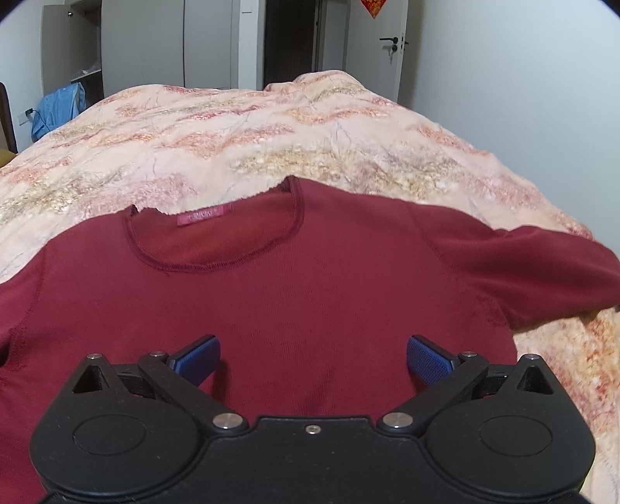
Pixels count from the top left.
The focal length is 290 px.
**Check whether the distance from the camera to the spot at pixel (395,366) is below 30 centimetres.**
yes

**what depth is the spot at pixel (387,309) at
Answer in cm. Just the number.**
17.4

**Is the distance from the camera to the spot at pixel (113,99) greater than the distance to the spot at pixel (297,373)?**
yes

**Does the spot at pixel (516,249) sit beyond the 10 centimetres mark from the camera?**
yes

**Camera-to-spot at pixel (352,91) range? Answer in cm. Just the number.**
81.6

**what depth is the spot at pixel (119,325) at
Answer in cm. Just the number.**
16.1

